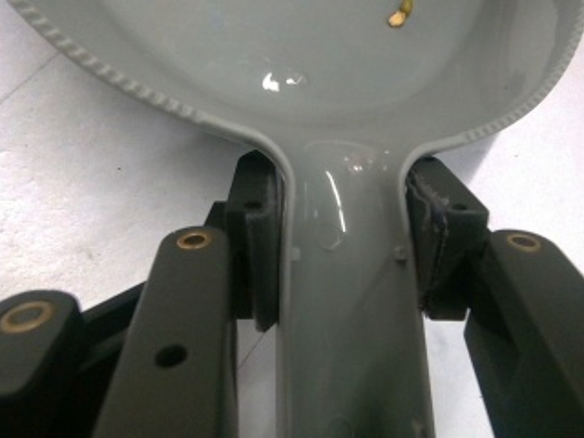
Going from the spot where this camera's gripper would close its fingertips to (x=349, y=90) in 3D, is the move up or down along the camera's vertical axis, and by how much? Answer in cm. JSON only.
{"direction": "up", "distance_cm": 3.4}

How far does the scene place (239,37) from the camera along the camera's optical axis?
0.368 ft

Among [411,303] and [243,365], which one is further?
[243,365]

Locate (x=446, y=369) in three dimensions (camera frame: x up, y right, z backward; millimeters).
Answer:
(-47, 48, -122)

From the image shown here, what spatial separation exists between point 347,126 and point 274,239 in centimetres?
4.6

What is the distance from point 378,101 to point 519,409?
0.090 meters

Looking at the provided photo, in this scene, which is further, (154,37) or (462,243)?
(154,37)

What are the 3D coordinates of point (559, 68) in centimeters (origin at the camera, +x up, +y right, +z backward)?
(4.1, 7.3, -10.4)

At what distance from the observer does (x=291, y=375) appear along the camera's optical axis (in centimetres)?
7.9

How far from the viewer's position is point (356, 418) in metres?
0.075

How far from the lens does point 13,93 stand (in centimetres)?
10.7

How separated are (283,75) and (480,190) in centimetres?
7.7

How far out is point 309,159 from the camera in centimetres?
9.6

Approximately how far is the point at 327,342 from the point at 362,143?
0.051 m

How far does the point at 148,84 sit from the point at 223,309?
0.168 feet

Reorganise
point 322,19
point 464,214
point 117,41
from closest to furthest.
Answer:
point 464,214
point 117,41
point 322,19

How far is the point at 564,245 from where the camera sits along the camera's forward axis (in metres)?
0.139

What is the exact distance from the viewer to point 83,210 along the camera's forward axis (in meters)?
0.106

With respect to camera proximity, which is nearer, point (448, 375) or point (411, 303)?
point (411, 303)

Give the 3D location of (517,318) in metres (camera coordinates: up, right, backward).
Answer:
(-0.016, 0.036, -0.062)

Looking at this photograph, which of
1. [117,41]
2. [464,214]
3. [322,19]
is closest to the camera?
[464,214]

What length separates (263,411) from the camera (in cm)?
10.8

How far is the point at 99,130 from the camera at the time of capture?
0.362 ft

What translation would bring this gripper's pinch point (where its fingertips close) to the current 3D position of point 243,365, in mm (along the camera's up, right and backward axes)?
(-45, -23, -1)

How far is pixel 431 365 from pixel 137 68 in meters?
0.115

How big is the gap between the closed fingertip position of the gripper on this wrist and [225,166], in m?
0.032

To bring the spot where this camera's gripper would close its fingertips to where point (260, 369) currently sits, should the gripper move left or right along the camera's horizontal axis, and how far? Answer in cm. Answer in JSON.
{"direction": "left", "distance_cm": 1.8}
